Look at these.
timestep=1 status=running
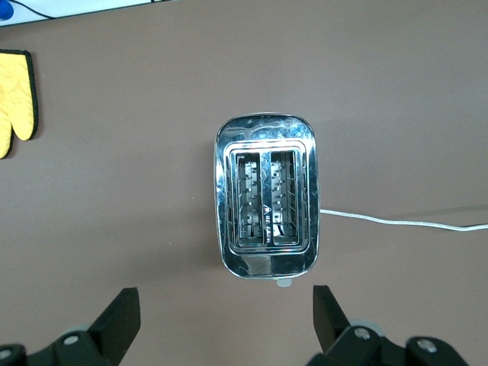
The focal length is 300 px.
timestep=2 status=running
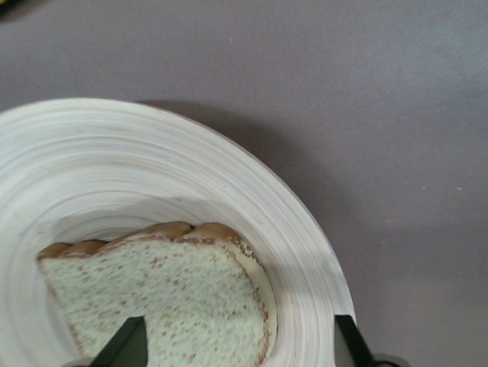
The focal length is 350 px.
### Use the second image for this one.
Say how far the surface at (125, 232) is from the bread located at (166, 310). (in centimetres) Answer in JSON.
{"result_cm": 5.6}

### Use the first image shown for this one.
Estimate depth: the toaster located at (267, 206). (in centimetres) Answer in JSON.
{"result_cm": 43.3}

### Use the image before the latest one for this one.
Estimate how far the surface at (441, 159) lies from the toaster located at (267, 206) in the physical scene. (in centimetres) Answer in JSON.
{"result_cm": 41.4}

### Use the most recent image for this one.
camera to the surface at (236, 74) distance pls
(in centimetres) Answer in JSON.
{"result_cm": 21.5}

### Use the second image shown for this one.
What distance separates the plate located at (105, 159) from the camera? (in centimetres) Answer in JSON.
{"result_cm": 20.7}

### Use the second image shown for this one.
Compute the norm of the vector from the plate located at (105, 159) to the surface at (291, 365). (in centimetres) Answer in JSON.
{"result_cm": 17.0}

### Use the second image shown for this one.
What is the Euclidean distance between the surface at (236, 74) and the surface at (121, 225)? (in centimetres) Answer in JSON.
{"result_cm": 11.9}

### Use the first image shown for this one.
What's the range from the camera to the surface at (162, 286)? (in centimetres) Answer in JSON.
{"result_cm": 63.3}

